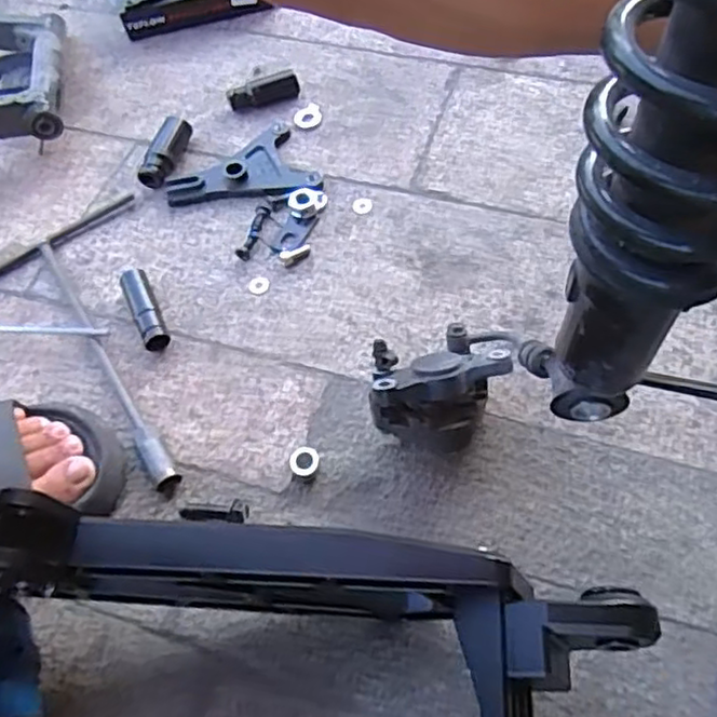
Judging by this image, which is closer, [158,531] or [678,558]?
[158,531]

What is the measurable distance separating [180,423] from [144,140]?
1.071 feet

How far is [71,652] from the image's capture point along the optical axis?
1.655 ft

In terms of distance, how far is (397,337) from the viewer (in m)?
0.587

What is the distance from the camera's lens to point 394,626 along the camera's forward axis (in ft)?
1.598

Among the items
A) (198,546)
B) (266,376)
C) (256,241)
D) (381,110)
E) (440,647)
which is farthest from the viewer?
(381,110)

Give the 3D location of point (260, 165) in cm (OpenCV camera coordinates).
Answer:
(-9.4, -19.1, 68.2)

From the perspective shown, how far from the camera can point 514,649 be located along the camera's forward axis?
1.252 ft

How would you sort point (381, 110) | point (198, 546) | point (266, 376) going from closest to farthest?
point (198, 546), point (266, 376), point (381, 110)

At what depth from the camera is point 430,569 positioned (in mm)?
392

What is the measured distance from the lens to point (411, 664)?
18.80 inches

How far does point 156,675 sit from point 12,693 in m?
0.081

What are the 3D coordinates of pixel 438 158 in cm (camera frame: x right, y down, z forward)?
(7.9, -19.8, 67.2)

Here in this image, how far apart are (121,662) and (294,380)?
8.28 inches

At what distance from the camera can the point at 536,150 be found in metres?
0.665

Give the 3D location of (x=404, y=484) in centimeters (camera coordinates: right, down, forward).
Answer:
(3.4, 8.3, 53.0)

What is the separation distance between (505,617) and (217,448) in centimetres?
25.2

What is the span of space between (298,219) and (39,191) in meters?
0.265

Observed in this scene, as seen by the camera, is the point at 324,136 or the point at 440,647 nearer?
the point at 440,647

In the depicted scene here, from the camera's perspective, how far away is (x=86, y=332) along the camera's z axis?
1.993 feet

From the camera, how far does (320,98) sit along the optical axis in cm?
72.9

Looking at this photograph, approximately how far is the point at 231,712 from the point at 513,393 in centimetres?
27.4

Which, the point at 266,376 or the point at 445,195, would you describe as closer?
the point at 266,376
